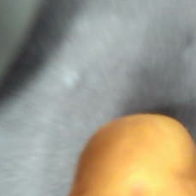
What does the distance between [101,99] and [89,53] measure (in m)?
0.027

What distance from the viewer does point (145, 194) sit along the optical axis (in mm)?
145

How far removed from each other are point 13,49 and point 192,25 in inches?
3.74

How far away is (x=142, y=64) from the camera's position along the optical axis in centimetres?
21.0

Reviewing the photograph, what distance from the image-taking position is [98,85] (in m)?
0.214

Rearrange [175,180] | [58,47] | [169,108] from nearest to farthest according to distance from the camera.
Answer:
1. [175,180]
2. [169,108]
3. [58,47]

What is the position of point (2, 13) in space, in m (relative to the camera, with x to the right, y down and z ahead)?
(-0.041, -0.036, 0.173)

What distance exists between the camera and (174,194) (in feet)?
0.478

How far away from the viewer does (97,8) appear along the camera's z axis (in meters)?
0.222

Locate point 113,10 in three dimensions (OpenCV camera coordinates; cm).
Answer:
(0.9, -4.9, 22.0)

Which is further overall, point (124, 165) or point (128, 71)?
point (128, 71)

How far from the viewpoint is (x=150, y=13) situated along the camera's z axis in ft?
0.706

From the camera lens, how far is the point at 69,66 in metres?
0.220

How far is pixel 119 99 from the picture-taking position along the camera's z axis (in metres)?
0.210

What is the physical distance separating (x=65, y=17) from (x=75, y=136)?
0.068 m

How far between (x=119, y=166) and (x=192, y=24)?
3.84 inches

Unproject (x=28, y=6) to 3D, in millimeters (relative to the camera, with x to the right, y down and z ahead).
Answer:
(-33, -43, 191)

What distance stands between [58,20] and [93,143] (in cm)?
9.0

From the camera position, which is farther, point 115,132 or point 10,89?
point 10,89

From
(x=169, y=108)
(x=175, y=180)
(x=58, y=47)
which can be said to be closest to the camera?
(x=175, y=180)

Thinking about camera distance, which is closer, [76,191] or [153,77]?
[76,191]

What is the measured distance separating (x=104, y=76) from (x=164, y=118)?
0.059 m

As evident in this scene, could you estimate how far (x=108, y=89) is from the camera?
212 mm
